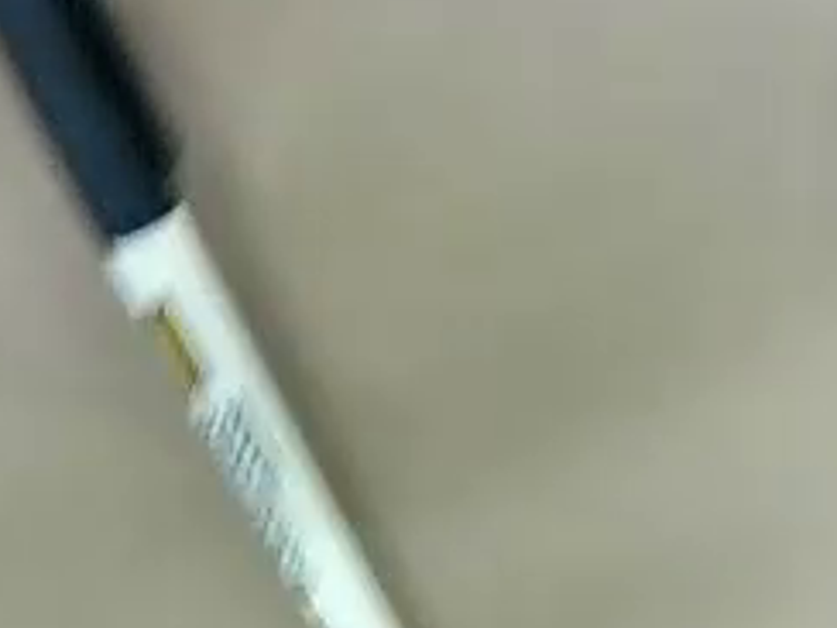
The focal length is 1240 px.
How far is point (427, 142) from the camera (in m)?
0.17
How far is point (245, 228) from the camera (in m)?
0.17
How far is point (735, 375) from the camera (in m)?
0.18
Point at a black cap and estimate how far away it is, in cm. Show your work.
Location: (60, 53)
Edge pixels: (15, 76), (110, 28)
Size in pixels = √((110 - 15)² + (76 - 28)²) = 106 px
True size ≈ 1.4 cm
Depth = focal length × true size / size in pixels = 1240 × 1.4 / 106 = 16.4 cm
